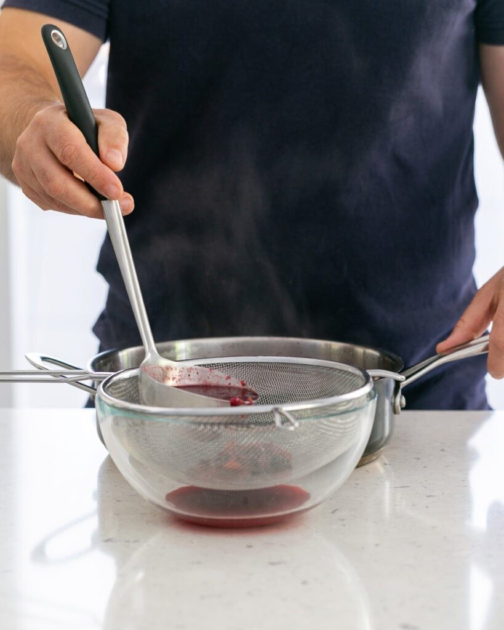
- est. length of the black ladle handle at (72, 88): 14.2 centimeters
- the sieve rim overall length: 18.4 centimeters
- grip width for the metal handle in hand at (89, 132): 2.6 centimeters
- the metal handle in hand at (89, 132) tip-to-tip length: 27.1 centimeters
